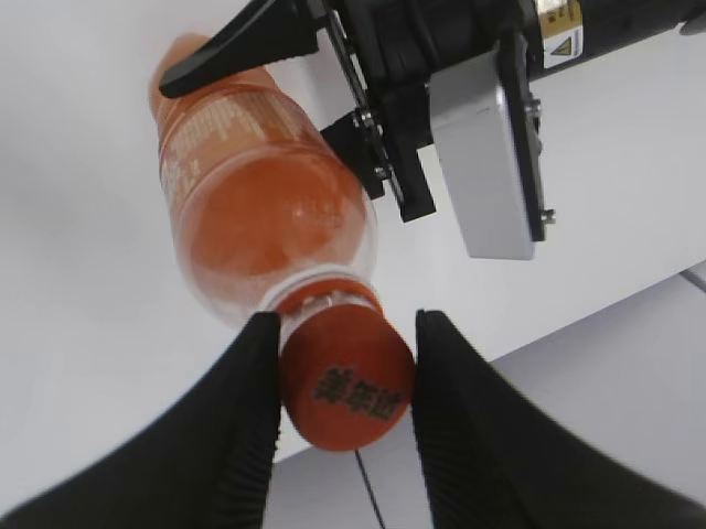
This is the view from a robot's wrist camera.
[request] How far off is the cap near <349, 380> from whoever took this picture?
A) 1.0 in
B) 2.1 in
C) 4.3 in
[reply] C
[request] Tell me the distance from the camera to the bottle near <265, 209>.
A) 6.0 in
B) 3.1 in
[reply] A
[request] Judging from the image, how far is the cap near <349, 380> from point <446, 401>?
A) 3.6 in
B) 1.8 in
C) 7.2 in
D) 0.9 in
[reply] D
[request] How far is it from point <236, 425> over to the bottle near <265, 209>?
A) 3.3 in
B) 1.9 in
[reply] A
[request] I'm trying to tell which is farther from the camera, point <641, 32> or point <3, 96>.
A) point <641, 32>
B) point <3, 96>
[reply] B
[request] does point <446, 401> sit closer to the lens than point <42, 392> does
A) No
B) Yes
[reply] B
[request] Which is farther out, point <530, 385> or point <329, 398>?
A) point <530, 385>
B) point <329, 398>
[reply] A
[request] Let me know whether point <236, 425> is farther from the camera than 2 in.
A) No
B) Yes
[reply] B
